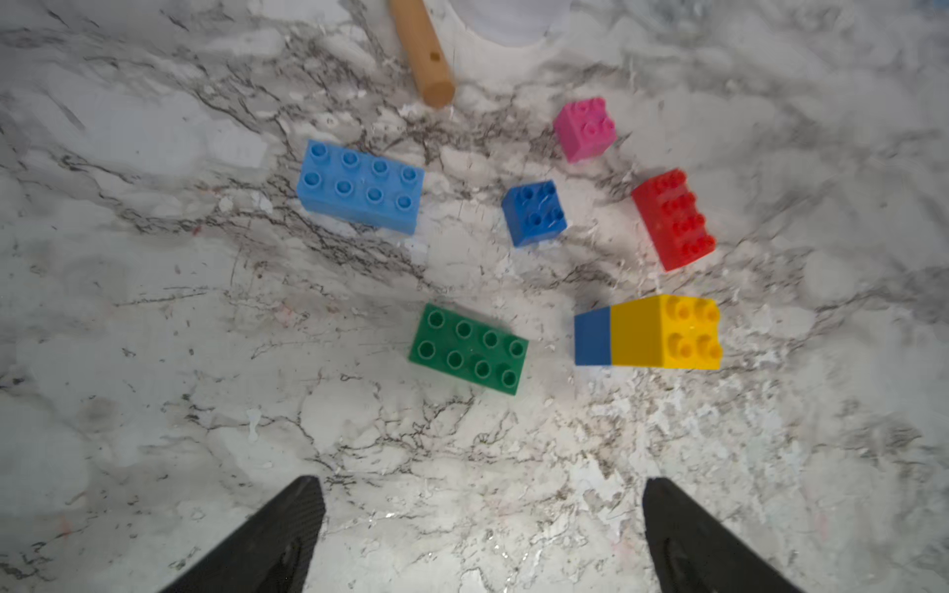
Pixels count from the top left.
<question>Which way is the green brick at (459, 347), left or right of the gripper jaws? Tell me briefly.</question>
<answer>Going by the photo, left.</answer>
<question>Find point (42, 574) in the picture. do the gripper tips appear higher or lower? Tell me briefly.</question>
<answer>The gripper tips are higher in the picture.</answer>
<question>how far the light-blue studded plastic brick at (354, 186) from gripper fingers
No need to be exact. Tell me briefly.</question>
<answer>Estimated at 16 centimetres.</answer>
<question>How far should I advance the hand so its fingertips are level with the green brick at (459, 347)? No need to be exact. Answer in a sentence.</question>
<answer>The green brick at (459, 347) is 10 centimetres ahead.</answer>
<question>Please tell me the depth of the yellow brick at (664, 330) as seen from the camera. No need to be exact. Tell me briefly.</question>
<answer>Somewhere near 15 centimetres.</answer>
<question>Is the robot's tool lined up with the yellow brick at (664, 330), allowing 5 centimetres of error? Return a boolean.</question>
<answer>false</answer>
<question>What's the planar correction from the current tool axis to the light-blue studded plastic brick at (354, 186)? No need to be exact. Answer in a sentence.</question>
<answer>It's 7 centimetres left and 6 centimetres up.</answer>
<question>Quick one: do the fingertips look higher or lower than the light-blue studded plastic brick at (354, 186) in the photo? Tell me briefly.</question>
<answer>In the photo, the fingertips appear lower than the light-blue studded plastic brick at (354, 186).</answer>
